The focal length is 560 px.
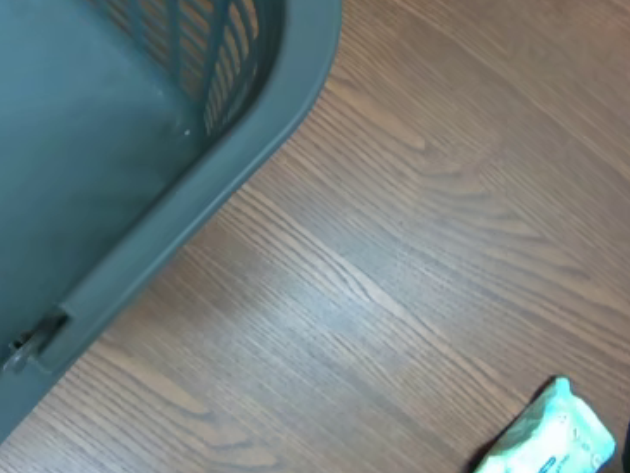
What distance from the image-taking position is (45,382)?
0.555 feet

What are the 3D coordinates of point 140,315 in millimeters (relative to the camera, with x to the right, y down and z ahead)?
(-139, 62, 441)

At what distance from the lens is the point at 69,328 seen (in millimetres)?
166

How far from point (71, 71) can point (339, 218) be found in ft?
0.803

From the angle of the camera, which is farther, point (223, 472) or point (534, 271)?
point (534, 271)

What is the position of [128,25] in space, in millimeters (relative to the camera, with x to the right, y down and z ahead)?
(-136, -154, 399)

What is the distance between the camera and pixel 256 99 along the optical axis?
0.177m

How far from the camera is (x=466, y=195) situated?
19.15 inches

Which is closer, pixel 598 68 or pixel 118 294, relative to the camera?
pixel 118 294

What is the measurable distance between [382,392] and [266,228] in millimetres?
166

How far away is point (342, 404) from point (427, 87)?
27.7 centimetres

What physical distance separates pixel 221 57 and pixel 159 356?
24.8 centimetres

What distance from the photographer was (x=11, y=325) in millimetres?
419

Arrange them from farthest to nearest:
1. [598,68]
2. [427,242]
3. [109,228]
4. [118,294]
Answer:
[598,68]
[427,242]
[109,228]
[118,294]

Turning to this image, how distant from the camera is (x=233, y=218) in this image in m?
0.455

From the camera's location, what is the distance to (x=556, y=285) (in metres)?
0.496

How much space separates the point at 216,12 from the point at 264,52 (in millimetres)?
84

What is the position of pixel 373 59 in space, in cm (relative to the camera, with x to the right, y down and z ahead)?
(4.9, -15.1, 47.9)

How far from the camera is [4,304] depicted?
1.376 feet

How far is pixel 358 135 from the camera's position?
1.554ft

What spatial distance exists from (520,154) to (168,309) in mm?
328

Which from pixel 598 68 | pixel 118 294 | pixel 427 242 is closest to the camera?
pixel 118 294
